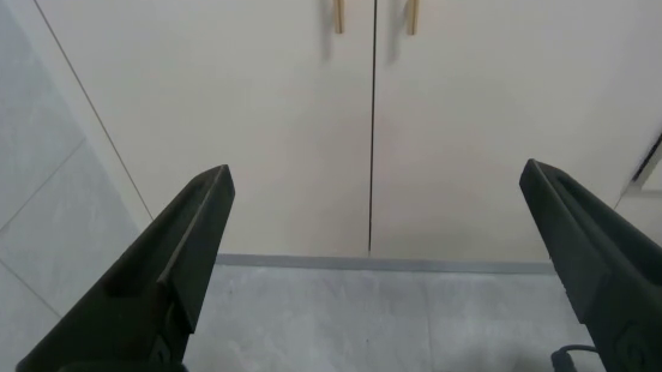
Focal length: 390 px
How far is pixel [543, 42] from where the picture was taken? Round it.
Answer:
0.43 metres
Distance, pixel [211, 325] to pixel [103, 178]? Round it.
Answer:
0.34 metres
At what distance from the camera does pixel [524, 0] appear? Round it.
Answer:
0.40 metres
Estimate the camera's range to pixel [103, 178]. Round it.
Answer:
0.63 metres
